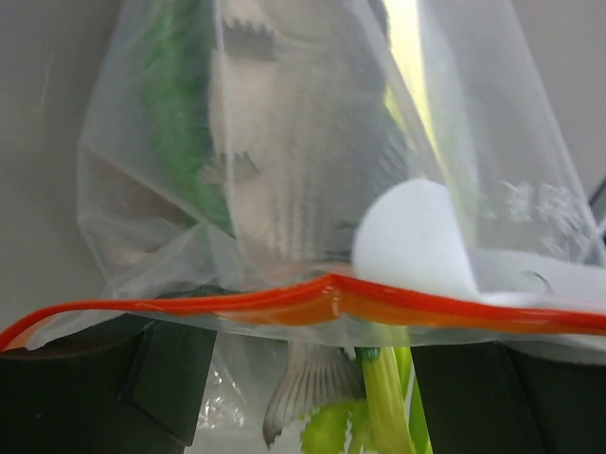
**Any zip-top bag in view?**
yes

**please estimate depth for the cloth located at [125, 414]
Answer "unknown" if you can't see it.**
unknown

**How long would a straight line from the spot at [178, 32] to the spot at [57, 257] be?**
96 mm

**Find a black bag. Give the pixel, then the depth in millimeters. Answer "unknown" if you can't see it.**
unknown

